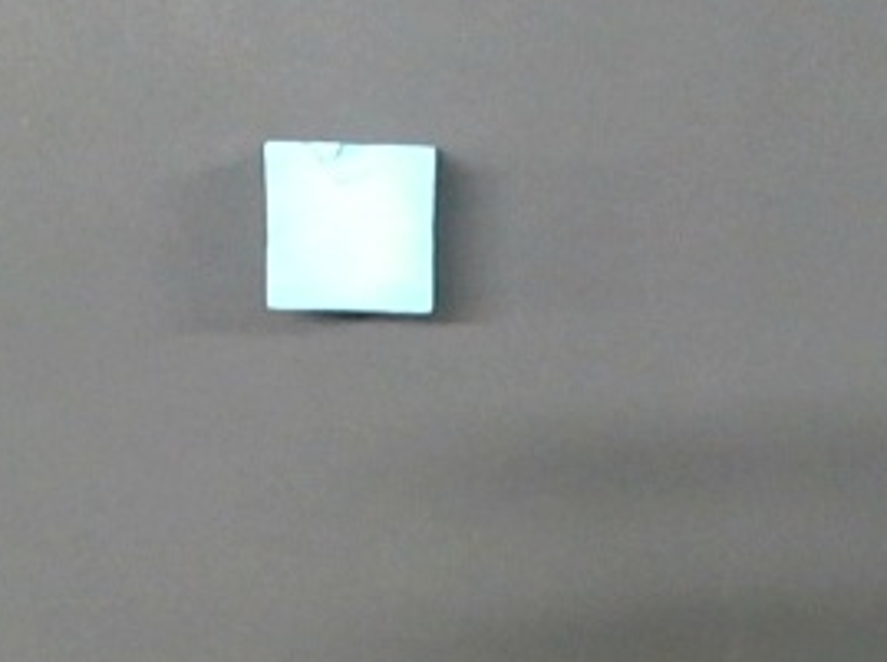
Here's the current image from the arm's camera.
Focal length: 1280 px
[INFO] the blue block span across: 6.0 cm
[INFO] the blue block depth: 46.6 cm
